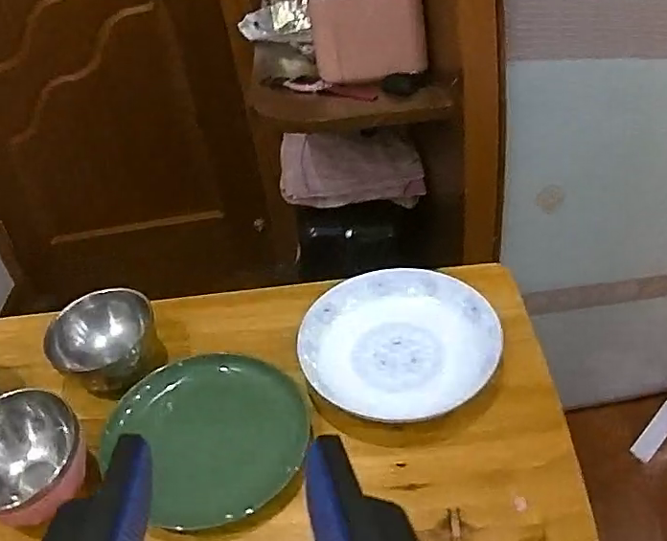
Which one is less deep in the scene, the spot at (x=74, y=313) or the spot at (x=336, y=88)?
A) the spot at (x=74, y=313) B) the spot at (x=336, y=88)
A
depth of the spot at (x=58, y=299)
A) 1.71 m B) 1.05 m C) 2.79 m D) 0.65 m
A
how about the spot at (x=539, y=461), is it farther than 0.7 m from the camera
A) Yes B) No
B
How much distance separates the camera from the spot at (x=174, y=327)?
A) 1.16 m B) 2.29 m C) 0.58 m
C
